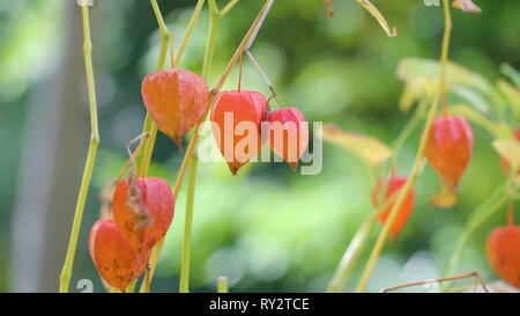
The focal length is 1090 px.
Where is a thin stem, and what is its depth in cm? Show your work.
Pixel: (90, 156)
Edges: (67, 291), (88, 8)
Apparent size = √((88 - 67)² + (291 - 8)²) = 284 px
Actual size ≈ 16.2 cm
Distance from the camera = focal length × actual size / apparent size = 1090 × 16.2 / 284 = 62.2 cm
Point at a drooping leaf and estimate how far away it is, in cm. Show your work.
Pixel: (430, 79)
Edges: (399, 78), (492, 87)
Apparent size = √((492 - 399)² + (87 - 78)²) = 93 px
Actual size ≈ 7.1 cm
Distance from the camera = focal length × actual size / apparent size = 1090 × 7.1 / 93 = 83.2 cm
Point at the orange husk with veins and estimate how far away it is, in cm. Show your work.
Pixel: (448, 154)
Edges: (445, 206), (452, 116)
Apparent size = √((452 - 445)² + (206 - 116)²) = 90 px
Actual size ≈ 5.9 cm
Distance from the camera = focal length × actual size / apparent size = 1090 × 5.9 / 90 = 71.5 cm
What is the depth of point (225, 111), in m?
0.603
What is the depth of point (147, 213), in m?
0.564
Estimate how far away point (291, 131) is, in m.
0.606
